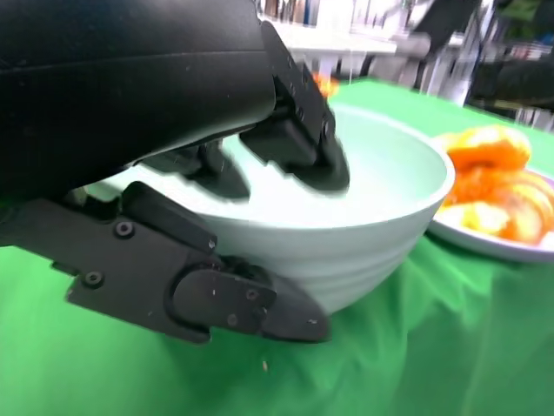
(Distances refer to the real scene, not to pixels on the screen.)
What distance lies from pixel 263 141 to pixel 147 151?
0.068 meters

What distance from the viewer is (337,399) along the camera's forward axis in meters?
0.169

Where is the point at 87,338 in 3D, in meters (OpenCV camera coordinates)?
(-0.102, 0.070, 0.182)

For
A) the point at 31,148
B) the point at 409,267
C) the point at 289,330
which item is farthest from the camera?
the point at 409,267

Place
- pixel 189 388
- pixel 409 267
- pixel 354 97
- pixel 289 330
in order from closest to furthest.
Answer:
pixel 289 330, pixel 189 388, pixel 409 267, pixel 354 97

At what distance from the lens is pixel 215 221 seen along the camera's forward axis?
0.135 meters

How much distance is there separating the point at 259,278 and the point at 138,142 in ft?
0.208

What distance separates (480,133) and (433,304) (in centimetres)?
18.6

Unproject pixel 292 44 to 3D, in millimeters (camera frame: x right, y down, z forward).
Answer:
(54, -563, 1170)

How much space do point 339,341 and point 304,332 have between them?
8.3 cm

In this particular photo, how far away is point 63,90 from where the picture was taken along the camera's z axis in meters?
0.063

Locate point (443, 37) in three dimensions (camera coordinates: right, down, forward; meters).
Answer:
(0.887, -0.903, 1.773)

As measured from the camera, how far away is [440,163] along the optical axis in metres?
0.213

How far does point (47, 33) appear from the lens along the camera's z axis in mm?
62

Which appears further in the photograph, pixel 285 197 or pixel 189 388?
pixel 285 197

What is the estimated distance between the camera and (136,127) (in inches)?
2.89

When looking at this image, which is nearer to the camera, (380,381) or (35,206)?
(35,206)

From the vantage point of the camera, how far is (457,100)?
2.450 m

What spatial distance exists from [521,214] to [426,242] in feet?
0.246

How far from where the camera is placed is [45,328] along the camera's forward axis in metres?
0.185

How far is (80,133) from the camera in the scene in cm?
6.6

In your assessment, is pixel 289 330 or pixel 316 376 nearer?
pixel 289 330

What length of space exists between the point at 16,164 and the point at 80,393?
5.56 inches
